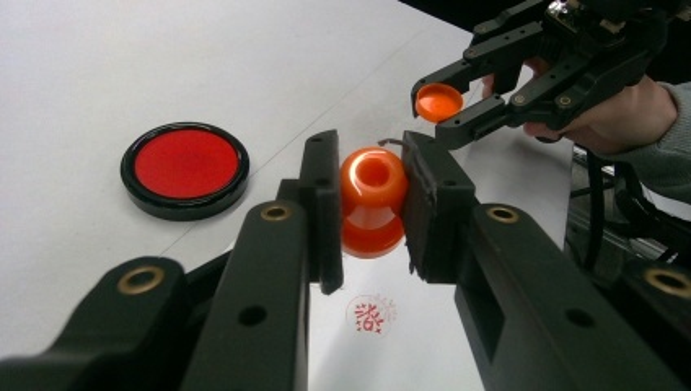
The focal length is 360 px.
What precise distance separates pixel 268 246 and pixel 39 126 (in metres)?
0.227

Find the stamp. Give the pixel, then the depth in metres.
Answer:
(372, 199), 0.102 metres

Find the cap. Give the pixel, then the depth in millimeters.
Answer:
[439,101], 205 millimeters

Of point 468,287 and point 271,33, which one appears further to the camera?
point 271,33

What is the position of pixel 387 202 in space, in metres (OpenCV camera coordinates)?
(0.012, 0.002, 0.102)

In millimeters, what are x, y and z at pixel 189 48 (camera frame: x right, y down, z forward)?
(-132, -125, 298)

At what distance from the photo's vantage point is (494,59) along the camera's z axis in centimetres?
21.8

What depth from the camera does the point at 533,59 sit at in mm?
241

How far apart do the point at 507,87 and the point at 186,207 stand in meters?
0.222

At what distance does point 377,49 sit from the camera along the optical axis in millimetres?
372

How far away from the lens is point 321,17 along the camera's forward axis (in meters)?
0.391

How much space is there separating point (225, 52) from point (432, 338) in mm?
275

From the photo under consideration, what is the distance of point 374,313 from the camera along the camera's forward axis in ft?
0.598

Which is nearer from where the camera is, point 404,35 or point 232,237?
point 232,237

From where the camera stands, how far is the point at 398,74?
0.348 metres

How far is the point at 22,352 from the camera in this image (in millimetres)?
138

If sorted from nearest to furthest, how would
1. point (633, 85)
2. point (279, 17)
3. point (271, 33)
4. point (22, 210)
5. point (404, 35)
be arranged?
point (22, 210) < point (633, 85) < point (271, 33) < point (279, 17) < point (404, 35)

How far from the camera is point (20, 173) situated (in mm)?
188

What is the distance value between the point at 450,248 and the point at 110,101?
249 mm
